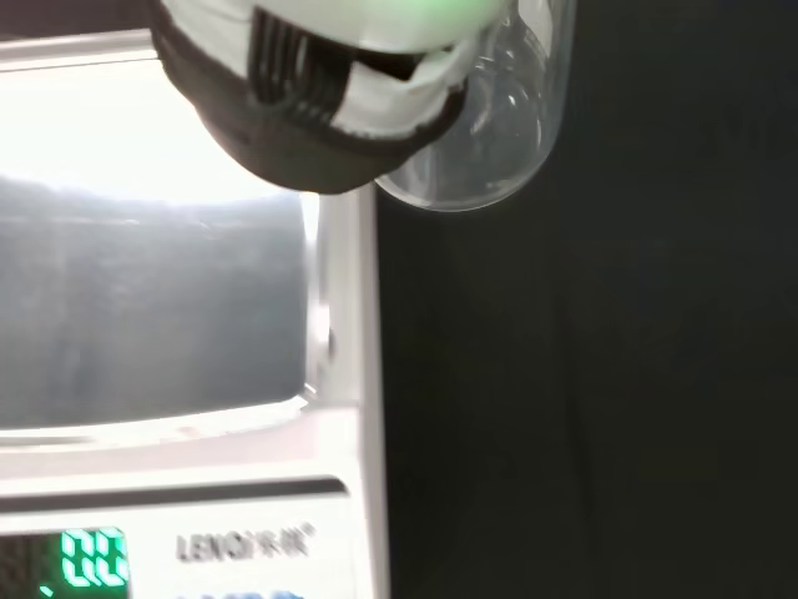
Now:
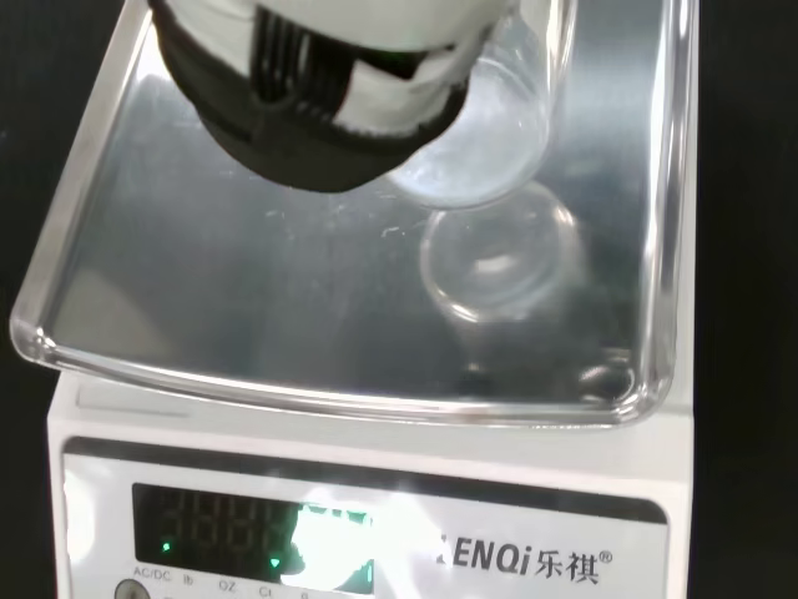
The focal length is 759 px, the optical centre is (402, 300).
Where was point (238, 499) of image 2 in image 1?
[6, 541]
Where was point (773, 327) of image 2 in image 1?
[447, 334]
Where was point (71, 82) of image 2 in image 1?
out of view
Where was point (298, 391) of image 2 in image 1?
[40, 437]
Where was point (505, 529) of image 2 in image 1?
[227, 522]
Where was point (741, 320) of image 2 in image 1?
[423, 331]
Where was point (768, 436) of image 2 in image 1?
[450, 418]
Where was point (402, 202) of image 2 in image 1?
[124, 272]
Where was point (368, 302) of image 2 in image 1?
[99, 356]
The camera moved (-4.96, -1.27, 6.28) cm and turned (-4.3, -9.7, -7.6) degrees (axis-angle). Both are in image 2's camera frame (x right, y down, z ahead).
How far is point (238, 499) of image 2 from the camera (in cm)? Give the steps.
Same point in image 1: (6, 541)
Lens distortion: small
With the camera's turn undone = (6, 541) rotated by (4.3, 9.7, 7.6) degrees = (141, 424)
Parallax in x = 141 - 238 = -97 px
Pixels from centre = 141 - 402 = -261 px
Depth = (focal length * move right - pixels from centre * move ahead) / parallax = (759 * (-4.96) - (-261) * 6.28) / (-97) = (-3764.64 - (-1639.08)) / (-97) = -2125.56 / (-97) = 21.9 cm
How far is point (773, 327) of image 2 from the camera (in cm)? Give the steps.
Same point in image 1: (447, 334)
Lens distortion: small
With the camera's turn undone = (447, 334) rotated by (4.3, 9.7, 7.6) degrees = (577, 292)
Parallax in x = 577 - 773 = -196 px
Pixels from centre = 577 - 402 = 175 px
Depth = (focal length * move right - pixels from centre * move ahead) / parallax = (759 * (-4.96) - 175 * 6.28) / (-196) = (-3764.64 - 1099) / (-196) = -4863.64 / (-196) = 24.8 cm
